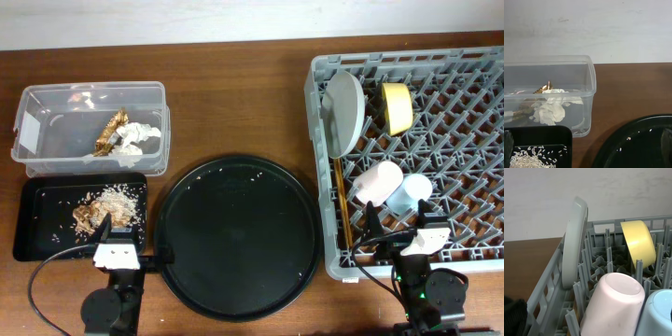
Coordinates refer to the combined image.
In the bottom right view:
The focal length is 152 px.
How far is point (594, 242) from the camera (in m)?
0.481
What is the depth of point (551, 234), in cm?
64.2
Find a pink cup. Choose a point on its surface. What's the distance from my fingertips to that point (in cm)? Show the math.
Where the fingertips would meet: at (597, 307), depth: about 9.5 cm
Pink cup: at (613, 298), depth: about 17.2 cm
Forward = object depth - fingertip depth = 17.2 - 9.5 = 7.7 cm
Right of the fingertips: about 1.7 cm
Down from the fingertips: about 1.9 cm
Distance = sqrt(forward^2 + right^2 + down^2) = sqrt(7.7^2 + 1.7^2 + 1.9^2) = 8.1 cm
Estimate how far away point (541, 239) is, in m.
0.649
